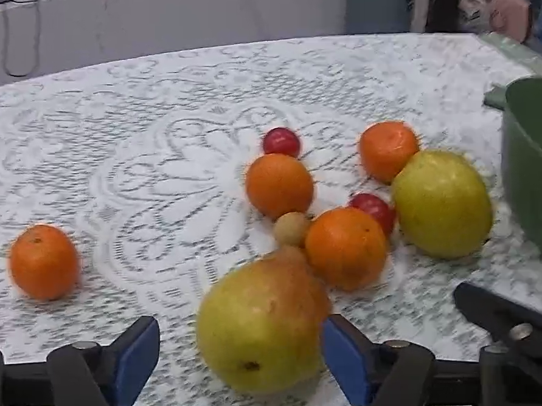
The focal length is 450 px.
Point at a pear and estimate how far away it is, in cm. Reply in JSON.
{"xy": [260, 319], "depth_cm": 17.9}
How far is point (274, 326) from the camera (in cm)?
17.8
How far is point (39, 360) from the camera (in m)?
0.224
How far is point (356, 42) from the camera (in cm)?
56.4
